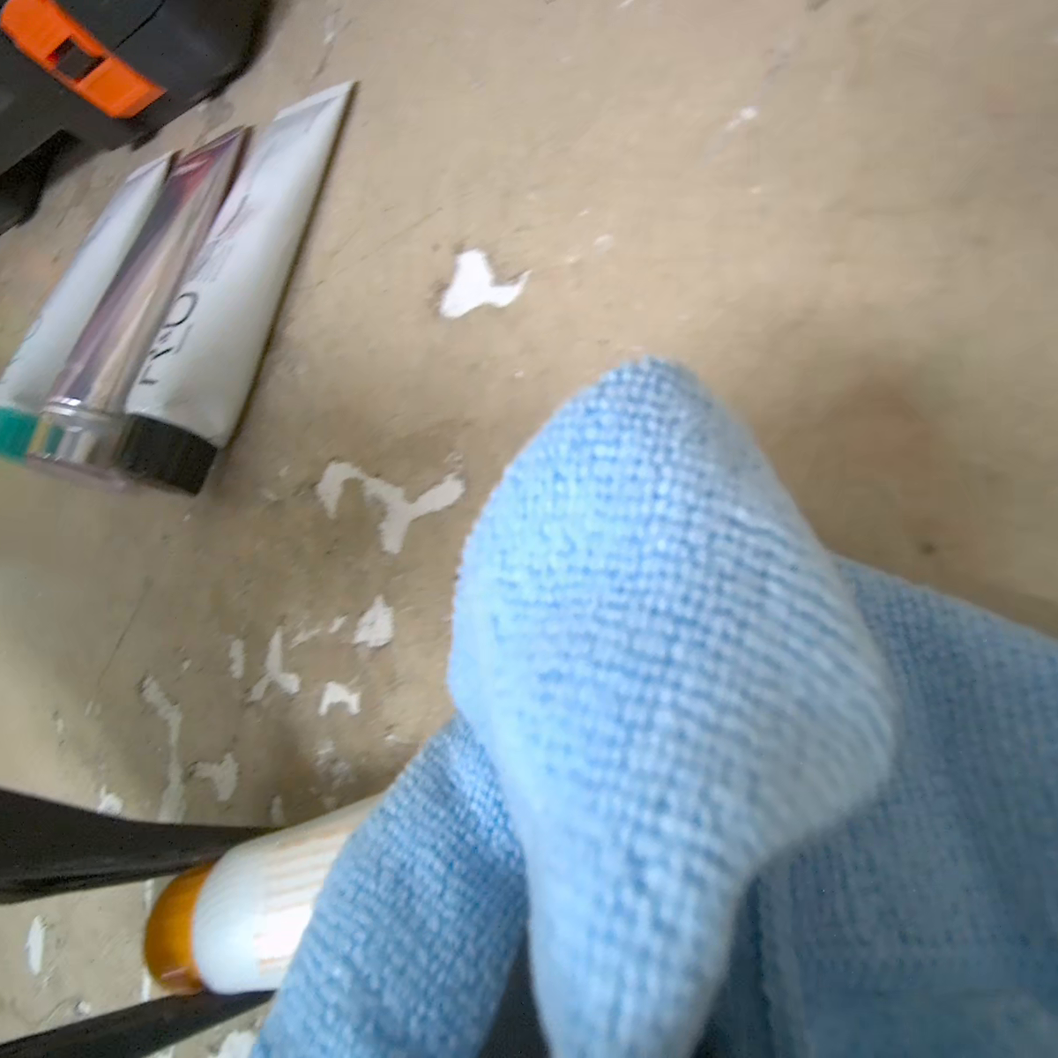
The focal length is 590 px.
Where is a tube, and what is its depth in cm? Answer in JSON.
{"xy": [206, 350], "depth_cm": 20.4}
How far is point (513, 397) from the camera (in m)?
0.163
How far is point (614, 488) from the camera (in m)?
0.070
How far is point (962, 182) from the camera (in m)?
0.119
